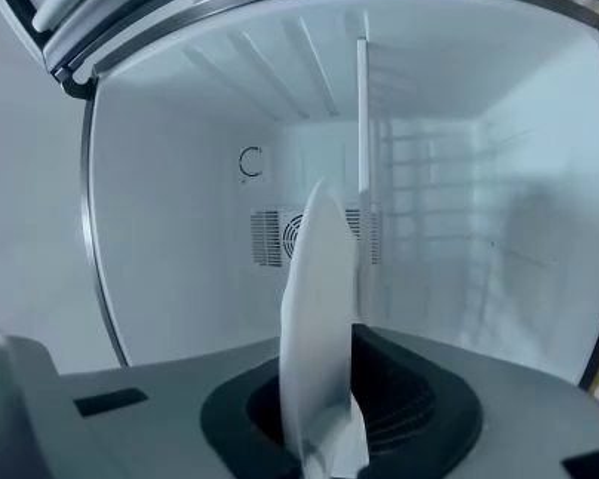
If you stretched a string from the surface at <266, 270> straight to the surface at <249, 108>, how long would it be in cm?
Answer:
24
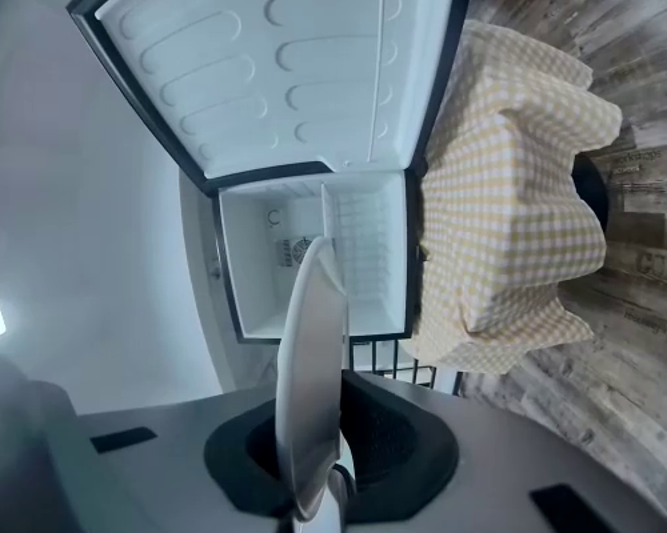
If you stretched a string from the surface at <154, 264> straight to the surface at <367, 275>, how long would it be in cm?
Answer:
185
